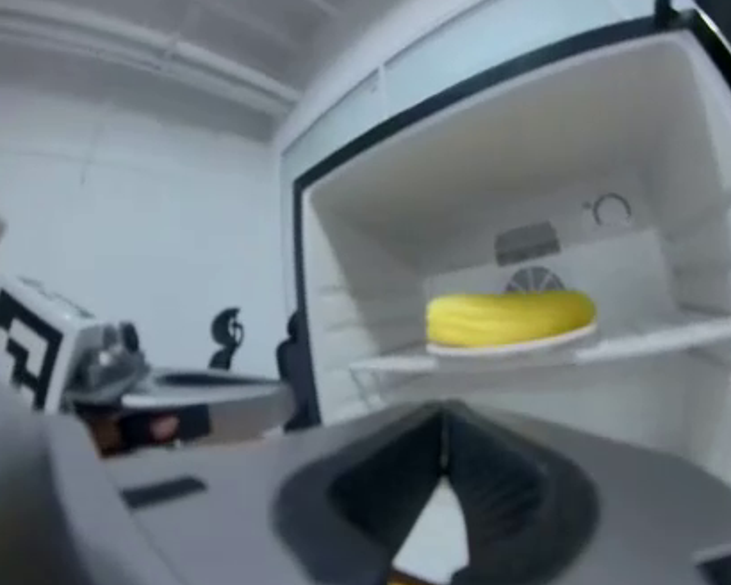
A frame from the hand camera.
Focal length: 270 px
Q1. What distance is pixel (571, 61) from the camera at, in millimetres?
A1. 99 mm

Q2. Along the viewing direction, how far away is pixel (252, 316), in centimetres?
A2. 178.0 cm

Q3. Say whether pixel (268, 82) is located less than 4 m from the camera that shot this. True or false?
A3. True

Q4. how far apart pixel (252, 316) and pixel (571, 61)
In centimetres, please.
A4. 191.0 cm

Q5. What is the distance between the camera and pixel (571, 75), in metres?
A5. 0.109 m

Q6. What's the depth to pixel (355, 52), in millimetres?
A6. 1365 mm

